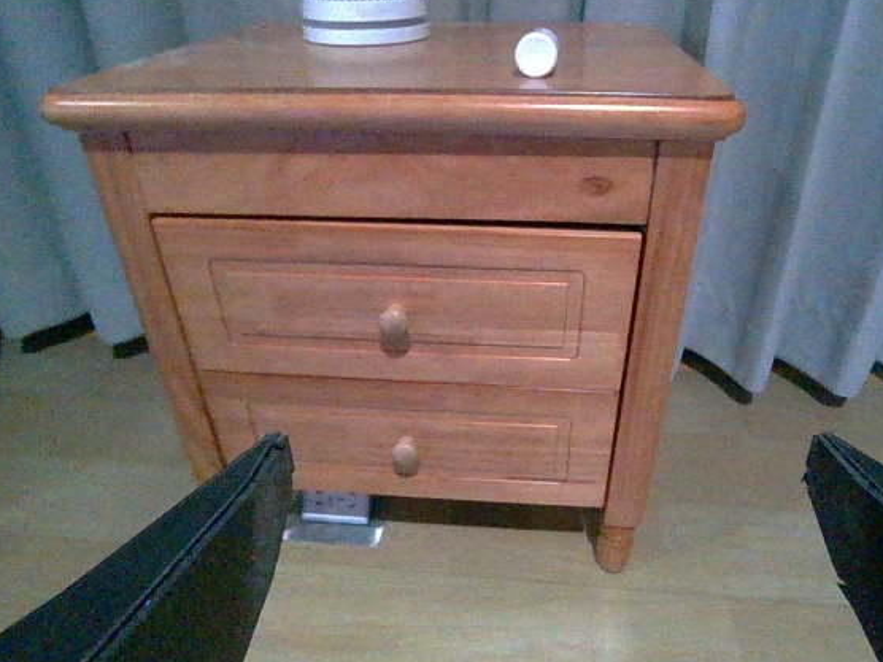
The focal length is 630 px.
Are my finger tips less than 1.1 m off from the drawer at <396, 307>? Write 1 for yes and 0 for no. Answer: 1
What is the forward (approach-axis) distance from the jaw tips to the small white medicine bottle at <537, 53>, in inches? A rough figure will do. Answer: Roughly 17 in.
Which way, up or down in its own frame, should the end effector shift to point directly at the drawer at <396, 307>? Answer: Down.
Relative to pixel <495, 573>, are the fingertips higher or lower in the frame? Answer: Higher.
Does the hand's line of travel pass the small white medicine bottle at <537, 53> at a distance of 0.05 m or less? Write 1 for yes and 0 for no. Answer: 1
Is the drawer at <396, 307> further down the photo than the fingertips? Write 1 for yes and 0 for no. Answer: 0.
